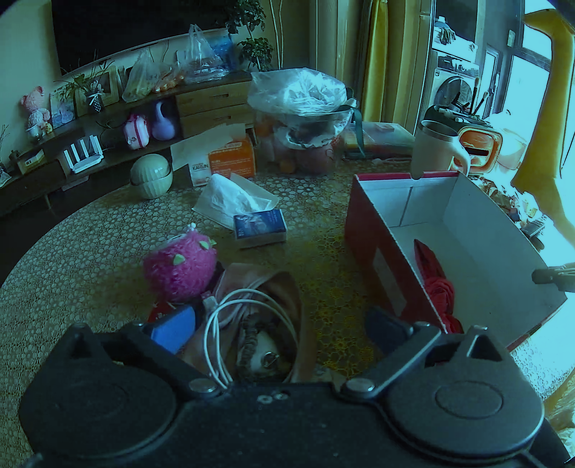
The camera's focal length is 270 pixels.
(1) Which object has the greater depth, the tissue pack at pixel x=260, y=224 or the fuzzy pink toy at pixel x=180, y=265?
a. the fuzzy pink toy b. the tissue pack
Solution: b.
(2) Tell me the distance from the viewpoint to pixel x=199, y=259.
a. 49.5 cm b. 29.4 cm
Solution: b.
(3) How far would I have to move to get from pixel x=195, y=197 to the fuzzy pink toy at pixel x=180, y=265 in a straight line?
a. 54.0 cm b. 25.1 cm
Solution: b.
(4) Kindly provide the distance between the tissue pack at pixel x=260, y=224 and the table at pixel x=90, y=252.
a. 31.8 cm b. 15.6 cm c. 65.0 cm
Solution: a.
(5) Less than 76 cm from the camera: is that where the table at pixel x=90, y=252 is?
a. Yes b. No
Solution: a.
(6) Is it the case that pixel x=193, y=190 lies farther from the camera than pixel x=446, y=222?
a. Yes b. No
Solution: a.
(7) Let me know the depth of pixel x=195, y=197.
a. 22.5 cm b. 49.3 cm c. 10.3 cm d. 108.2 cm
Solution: b.
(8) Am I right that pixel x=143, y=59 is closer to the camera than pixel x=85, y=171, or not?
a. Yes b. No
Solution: a.
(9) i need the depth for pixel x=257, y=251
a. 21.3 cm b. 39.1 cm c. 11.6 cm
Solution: b.
